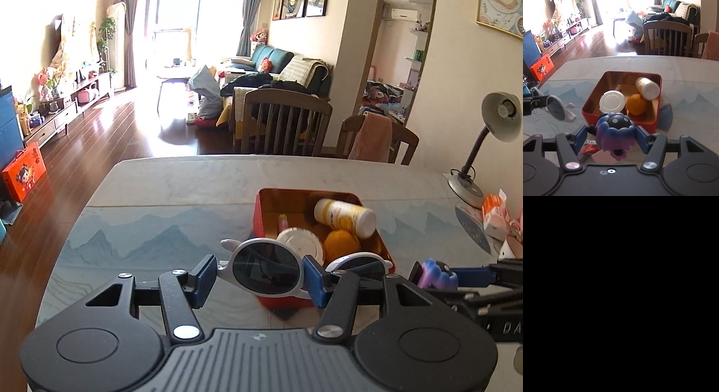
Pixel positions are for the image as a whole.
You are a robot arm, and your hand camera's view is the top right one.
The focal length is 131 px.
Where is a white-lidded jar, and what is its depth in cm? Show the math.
Pixel: (612, 100)
Edges: (599, 102), (625, 101)
Span in the image = √((625 - 599)² + (102 - 101)²) = 26 px
Actual span ≈ 7.0 cm
Depth = focal length × actual span / span in the image = 131 × 7.0 / 26 = 35.3 cm
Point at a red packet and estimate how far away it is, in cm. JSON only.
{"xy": [590, 149], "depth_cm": 28.0}
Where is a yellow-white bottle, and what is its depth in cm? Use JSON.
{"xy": [647, 85], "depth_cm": 29.4}
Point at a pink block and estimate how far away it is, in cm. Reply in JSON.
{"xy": [603, 158], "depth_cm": 25.6}
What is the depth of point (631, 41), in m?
2.57
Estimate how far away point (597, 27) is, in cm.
417.6
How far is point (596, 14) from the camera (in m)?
4.03
